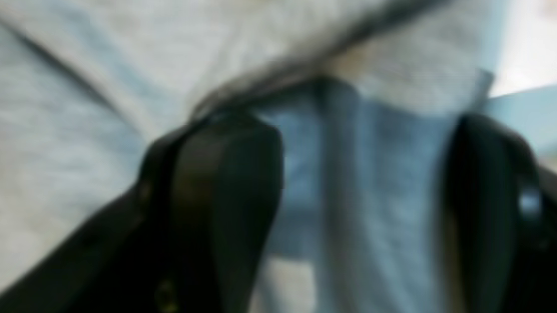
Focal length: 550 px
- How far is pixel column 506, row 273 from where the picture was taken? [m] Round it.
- The camera is 0.08m from pixel column 506, row 273.
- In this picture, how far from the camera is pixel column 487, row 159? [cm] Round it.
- Pixel column 487, row 159 sits about 9cm away.
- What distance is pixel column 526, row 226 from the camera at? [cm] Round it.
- I'd estimate 8cm.
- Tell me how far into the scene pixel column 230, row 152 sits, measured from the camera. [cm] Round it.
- Pixel column 230, row 152 sits about 9cm away.
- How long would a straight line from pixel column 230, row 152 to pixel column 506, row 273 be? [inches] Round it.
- The distance is about 2in.
